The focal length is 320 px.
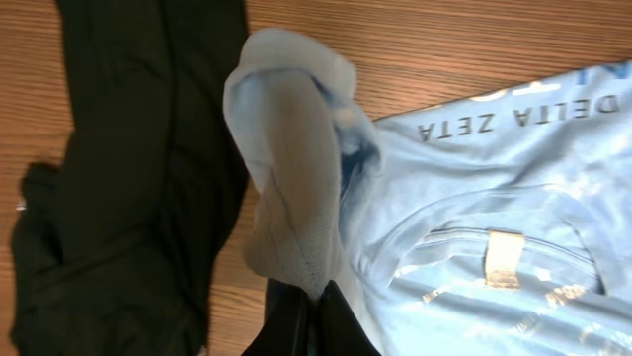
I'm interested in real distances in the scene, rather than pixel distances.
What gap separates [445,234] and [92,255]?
309 mm

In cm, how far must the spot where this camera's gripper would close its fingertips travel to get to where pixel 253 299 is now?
22.7

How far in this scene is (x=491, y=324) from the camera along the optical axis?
0.28 metres

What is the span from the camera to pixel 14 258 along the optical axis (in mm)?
293

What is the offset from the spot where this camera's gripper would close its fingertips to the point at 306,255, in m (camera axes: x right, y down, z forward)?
(-0.002, -0.010, 0.004)

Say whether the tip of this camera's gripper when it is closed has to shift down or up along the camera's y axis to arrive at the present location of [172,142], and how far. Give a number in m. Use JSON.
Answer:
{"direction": "up", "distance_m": 0.064}

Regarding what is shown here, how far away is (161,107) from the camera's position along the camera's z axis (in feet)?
0.85

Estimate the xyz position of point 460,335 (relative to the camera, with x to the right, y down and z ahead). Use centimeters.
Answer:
(12.9, 14.1, 28.6)

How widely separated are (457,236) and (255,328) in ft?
0.67

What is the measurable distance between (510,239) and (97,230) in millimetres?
356

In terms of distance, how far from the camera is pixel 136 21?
0.815ft

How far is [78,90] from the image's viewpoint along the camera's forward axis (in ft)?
0.88

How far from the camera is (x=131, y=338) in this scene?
0.950ft

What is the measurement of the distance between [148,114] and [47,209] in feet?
0.43

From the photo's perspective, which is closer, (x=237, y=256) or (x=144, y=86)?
(x=144, y=86)

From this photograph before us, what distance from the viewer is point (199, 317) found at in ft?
0.94

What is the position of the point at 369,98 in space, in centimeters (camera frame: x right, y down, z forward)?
(4.3, -6.6, 26.3)

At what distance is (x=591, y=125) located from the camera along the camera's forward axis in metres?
0.25

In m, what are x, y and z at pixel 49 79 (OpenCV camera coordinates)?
(-0.234, -0.087, 0.277)

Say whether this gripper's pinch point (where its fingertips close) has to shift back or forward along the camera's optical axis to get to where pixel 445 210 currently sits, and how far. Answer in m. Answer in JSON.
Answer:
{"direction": "forward", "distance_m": 0.175}

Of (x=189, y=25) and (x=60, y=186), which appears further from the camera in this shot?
(x=60, y=186)

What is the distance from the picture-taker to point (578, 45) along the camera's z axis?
246mm

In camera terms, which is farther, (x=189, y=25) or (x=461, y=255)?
(x=461, y=255)

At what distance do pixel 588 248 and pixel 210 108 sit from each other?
1.102 feet
